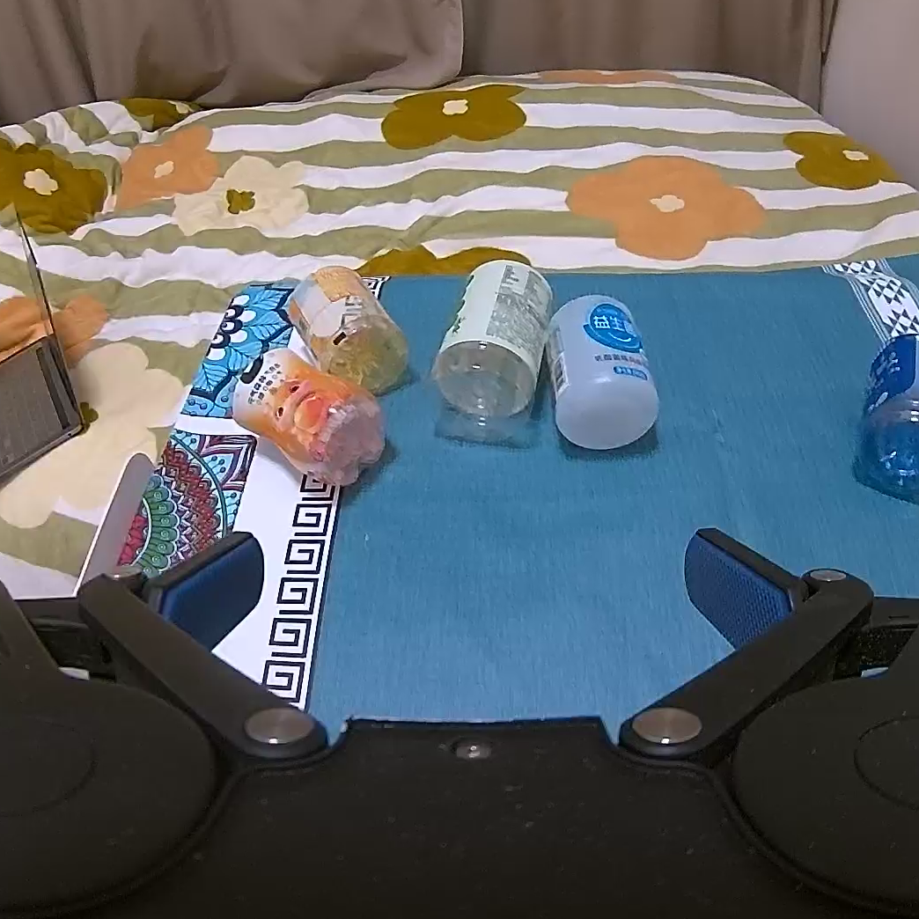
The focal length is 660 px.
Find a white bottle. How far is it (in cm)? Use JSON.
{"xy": [606, 399], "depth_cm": 35.4}
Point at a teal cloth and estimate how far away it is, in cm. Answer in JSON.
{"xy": [494, 582], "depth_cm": 33.1}
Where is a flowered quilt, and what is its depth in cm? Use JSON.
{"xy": [151, 204], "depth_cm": 109.1}
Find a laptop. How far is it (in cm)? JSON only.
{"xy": [19, 407], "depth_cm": 71.7}
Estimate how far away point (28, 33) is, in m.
1.221
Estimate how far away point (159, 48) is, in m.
1.344
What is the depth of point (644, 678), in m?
0.286
